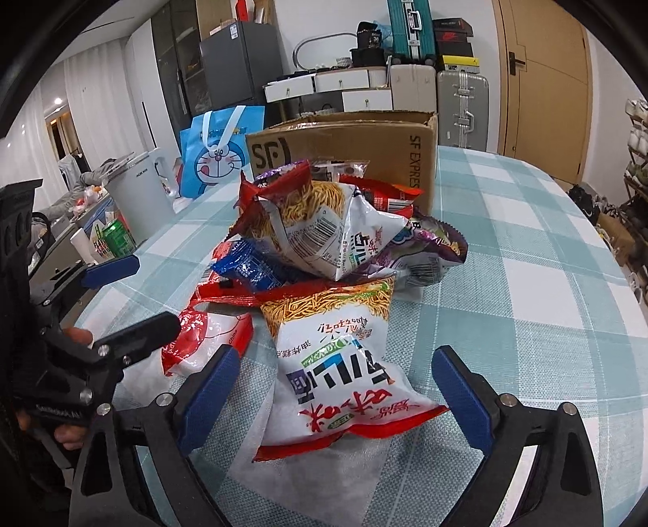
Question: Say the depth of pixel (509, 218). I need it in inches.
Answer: Around 10 in.

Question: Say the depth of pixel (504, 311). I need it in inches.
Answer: Around 6 in.

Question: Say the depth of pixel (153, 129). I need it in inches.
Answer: Around 87 in.

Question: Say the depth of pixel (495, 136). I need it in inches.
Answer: Around 64 in.

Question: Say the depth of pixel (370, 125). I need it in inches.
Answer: Around 7 in.

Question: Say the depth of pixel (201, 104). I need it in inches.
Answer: Around 75 in.

